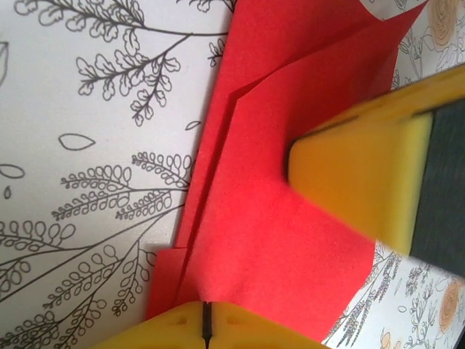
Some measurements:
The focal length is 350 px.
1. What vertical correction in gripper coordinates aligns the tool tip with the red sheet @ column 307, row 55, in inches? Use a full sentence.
The up/down offset of the red sheet @ column 307, row 55 from the tool axis, in the tool frame, is 2.5 inches up.
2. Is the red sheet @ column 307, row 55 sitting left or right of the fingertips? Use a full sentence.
The side of the gripper that the red sheet @ column 307, row 55 is on is the right.
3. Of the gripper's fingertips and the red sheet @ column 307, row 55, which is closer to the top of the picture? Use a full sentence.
The red sheet @ column 307, row 55 is nearer the top of the picture than the gripper's fingertips.
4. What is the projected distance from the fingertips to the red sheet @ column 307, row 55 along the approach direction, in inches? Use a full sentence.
The forward offset of the red sheet @ column 307, row 55 from the gripper's fingertips along the approach axis is 1.7 inches.
